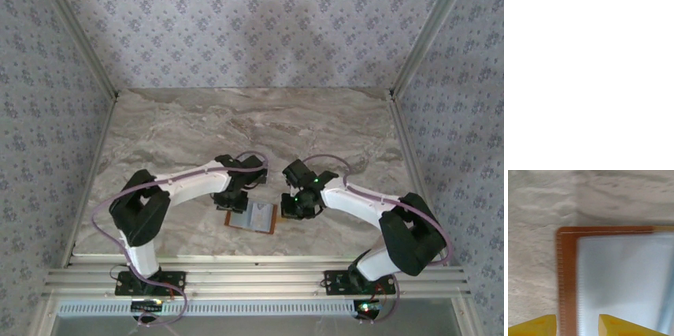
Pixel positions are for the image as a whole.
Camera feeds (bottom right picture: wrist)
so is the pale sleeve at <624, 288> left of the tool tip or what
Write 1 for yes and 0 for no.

0

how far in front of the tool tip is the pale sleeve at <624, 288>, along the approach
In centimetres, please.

2.7

